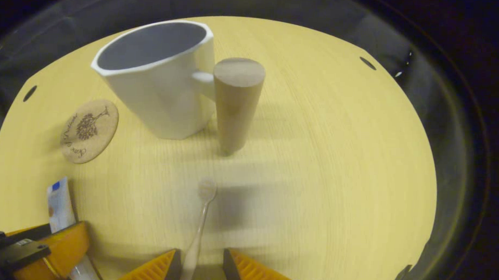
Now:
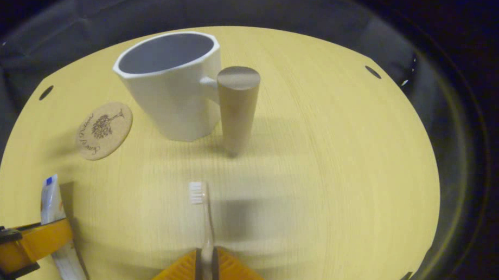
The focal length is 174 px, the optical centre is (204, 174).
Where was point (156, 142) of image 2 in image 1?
[145, 141]
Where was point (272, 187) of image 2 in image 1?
[271, 184]
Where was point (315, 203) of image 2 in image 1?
[315, 199]
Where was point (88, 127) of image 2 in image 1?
[72, 128]
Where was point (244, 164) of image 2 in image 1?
[241, 161]
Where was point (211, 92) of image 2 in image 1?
[204, 86]
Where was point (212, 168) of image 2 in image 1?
[207, 166]
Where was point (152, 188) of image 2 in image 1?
[145, 190]
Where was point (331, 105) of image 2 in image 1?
[327, 96]
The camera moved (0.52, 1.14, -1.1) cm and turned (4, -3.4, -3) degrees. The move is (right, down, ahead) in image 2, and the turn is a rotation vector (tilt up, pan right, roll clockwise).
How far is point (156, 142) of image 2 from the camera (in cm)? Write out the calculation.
In image 1: (145, 141)
Lens distortion: too large to triangulate
Depth by eye ≈ 21.3 cm
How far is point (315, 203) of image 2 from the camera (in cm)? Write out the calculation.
In image 1: (315, 199)
Lens distortion: too large to triangulate
Depth by eye ≈ 16.6 cm
